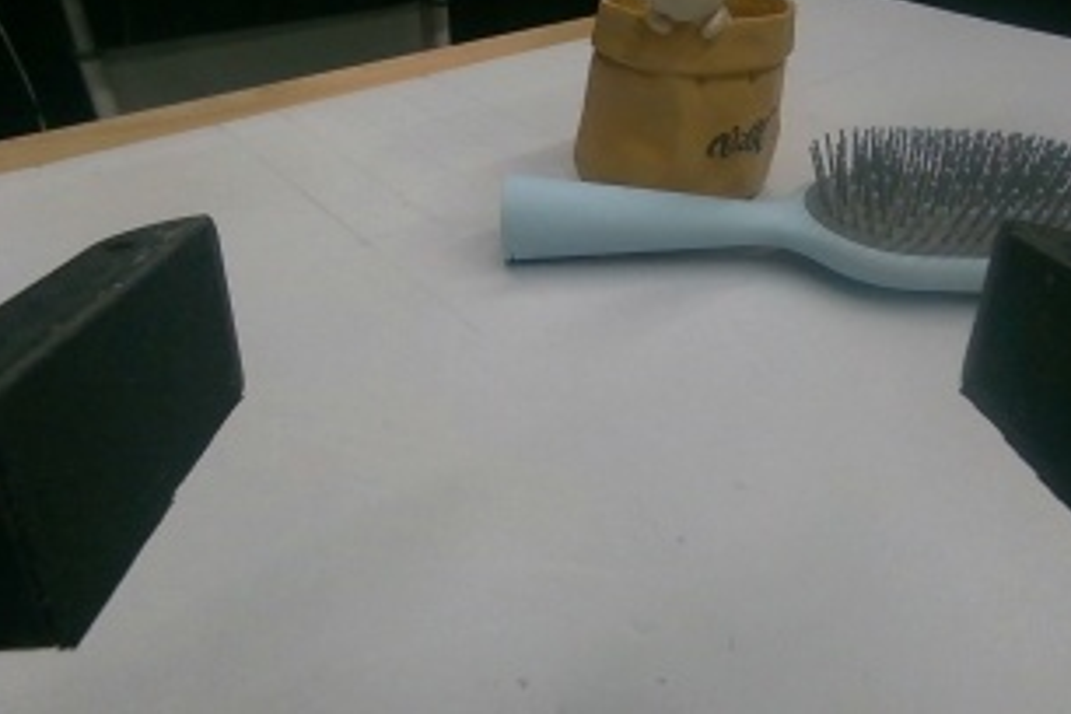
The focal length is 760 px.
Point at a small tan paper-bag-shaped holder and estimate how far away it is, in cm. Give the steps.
Pixel: (680, 124)
Endpoints: (590, 70), (777, 99)
Apparent size = √((777 - 590)² + (99 - 70)²) = 189 px
Real size ≈ 7.2 cm
Distance = focal length × real size / apparent size = 760 × 7.2 / 189 = 29.0 cm
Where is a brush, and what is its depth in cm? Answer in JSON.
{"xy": [915, 190], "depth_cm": 25.4}
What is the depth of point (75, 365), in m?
0.063
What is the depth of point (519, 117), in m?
0.395
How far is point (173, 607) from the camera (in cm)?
15.9
